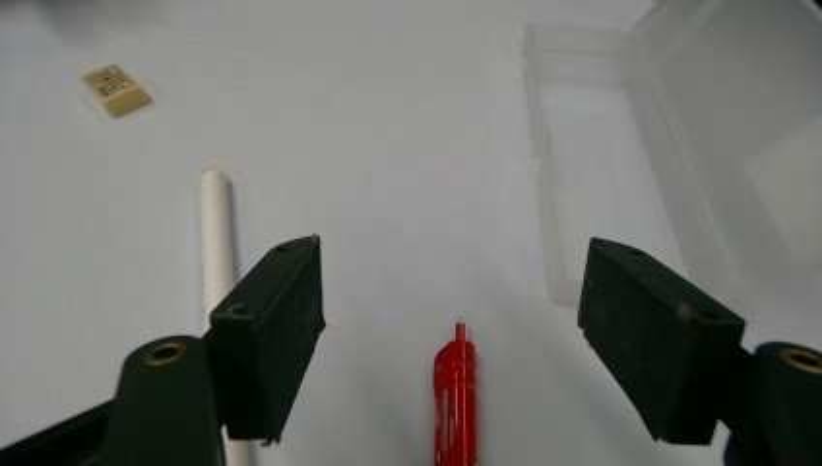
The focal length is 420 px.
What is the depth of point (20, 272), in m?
0.19
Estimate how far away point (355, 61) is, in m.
0.29
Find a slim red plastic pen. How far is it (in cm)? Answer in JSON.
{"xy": [456, 399], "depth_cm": 15.2}
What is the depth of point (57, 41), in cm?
30.0
